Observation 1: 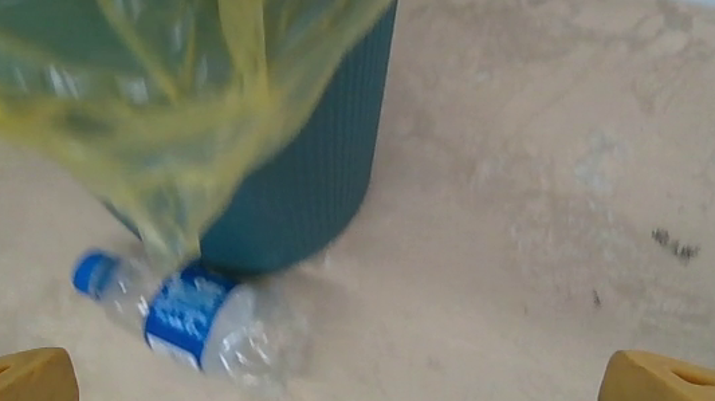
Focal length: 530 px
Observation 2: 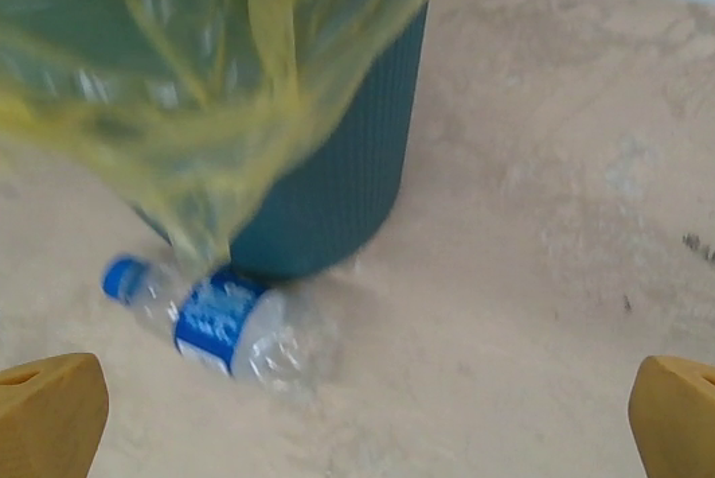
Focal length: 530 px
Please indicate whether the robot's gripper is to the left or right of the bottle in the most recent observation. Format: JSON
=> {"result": "right"}
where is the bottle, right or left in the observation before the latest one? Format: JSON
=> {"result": "left"}
